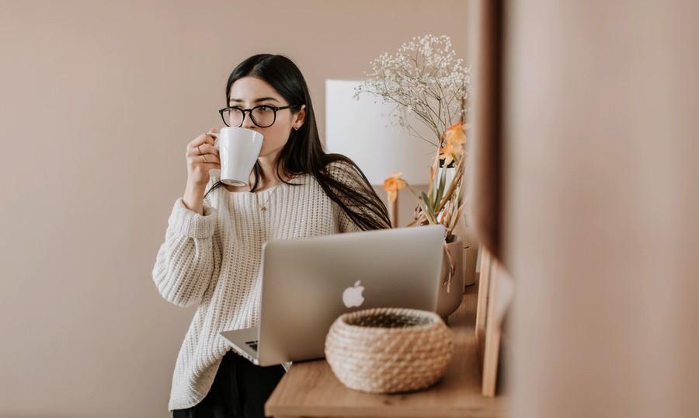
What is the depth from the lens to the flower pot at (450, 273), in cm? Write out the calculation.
Opposite edges: (457, 235), (446, 321)
Physical size across the view ≈ 15.5 cm
Size in pixels = sqrt((457 - 446)^2 + (321 - 235)^2) = 87 px
Focal length ≈ 640 px
Depth = focal length * physical size / size in pixels = 640 * 15.5 / 87 = 114.0 cm
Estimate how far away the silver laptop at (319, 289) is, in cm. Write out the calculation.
Opposite edges: (221, 333), (436, 310)
Physical size across the view ≈ 30.5 cm
Size in pixels = sqrt((436 - 221)^2 + (333 - 310)^2) = 216 px
Depth = focal length * physical size / size in pixels = 640 * 30.5 / 216 = 90.4 cm
